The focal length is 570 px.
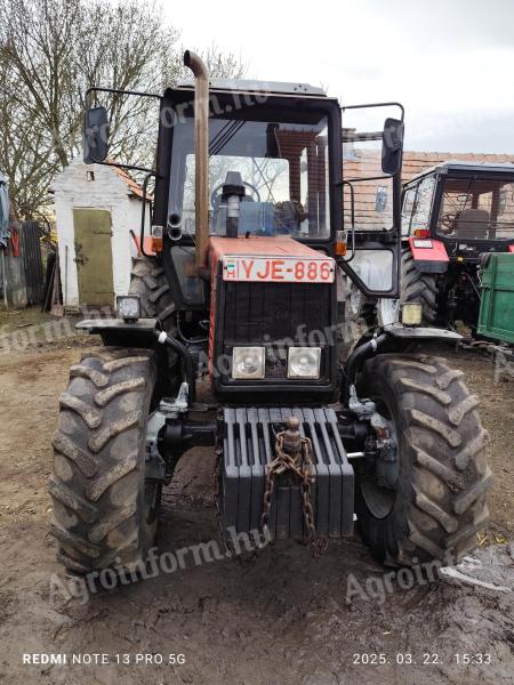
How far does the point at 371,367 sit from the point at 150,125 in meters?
14.2

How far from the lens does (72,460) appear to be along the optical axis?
2.54 m

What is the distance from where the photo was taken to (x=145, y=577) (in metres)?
3.00

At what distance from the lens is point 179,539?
339cm

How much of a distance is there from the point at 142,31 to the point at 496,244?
12237 mm

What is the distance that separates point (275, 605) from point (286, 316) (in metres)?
1.44

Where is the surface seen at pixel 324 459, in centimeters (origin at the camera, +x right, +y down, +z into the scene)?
(31, 53, 258)

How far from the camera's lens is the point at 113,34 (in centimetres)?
1518

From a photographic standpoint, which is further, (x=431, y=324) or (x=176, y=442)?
(x=431, y=324)

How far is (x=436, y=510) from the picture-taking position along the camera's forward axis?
2.65 metres

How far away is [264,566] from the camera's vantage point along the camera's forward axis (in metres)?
3.15

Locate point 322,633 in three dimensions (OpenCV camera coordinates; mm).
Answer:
(307, 1360, 2645)

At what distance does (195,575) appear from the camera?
3.04 m

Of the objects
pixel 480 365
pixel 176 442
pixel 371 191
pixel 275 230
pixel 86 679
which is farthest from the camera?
pixel 480 365

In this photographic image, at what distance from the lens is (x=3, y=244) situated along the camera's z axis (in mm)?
12172

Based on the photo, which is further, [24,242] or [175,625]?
[24,242]

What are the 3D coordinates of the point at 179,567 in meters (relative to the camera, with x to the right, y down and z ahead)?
(-0.42, 1.24, 3.11)

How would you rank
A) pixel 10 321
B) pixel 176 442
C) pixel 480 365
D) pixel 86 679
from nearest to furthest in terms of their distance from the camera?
1. pixel 86 679
2. pixel 176 442
3. pixel 480 365
4. pixel 10 321

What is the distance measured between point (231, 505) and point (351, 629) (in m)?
0.89

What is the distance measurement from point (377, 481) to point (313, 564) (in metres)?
0.60

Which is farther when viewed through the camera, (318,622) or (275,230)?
(275,230)

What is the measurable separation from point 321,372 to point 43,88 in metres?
14.6

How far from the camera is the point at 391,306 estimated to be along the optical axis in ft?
20.4
